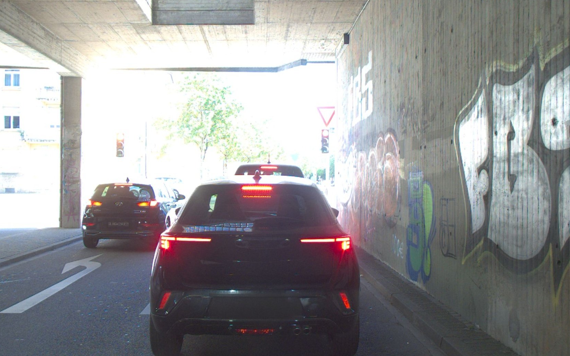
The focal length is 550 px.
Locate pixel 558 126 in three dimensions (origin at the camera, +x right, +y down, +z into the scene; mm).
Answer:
(2040, -368, 4148)

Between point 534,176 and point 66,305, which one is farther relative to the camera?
point 66,305

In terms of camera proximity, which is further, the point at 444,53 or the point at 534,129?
the point at 444,53

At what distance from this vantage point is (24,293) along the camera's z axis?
7.21m

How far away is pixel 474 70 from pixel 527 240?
1.94 m

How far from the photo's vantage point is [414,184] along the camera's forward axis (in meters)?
7.93

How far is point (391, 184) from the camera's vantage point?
9329 mm

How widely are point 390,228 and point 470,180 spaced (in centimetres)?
368

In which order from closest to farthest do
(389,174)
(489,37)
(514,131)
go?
(514,131), (489,37), (389,174)

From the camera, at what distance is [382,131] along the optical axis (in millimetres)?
10055

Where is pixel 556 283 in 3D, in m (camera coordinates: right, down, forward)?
(2.05, 0.76, 4.20)

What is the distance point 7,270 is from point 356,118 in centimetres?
771

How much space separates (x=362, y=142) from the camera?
1199cm

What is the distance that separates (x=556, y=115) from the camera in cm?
419

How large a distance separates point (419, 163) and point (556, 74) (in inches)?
142

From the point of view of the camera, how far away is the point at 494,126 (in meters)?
5.28

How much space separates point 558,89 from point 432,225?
3329 mm

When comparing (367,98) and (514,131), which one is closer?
(514,131)

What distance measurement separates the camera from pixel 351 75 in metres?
13.5

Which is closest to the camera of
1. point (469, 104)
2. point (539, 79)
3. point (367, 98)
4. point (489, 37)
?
point (539, 79)

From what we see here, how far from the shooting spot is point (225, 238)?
4261mm

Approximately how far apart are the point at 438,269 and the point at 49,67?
1111 cm

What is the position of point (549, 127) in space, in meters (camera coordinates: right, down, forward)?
(2.04, -0.37, 4.28)
